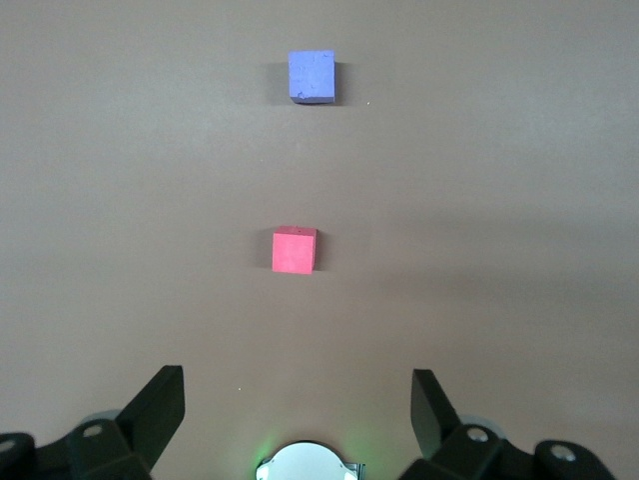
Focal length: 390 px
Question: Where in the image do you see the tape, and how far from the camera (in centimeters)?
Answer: Tape not visible.

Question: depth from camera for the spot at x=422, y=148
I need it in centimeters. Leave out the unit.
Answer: 59.0

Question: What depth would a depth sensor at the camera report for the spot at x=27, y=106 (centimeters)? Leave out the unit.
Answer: 60.2

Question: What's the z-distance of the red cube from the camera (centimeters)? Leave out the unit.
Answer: 57.4

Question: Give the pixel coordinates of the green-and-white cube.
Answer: Not visible.

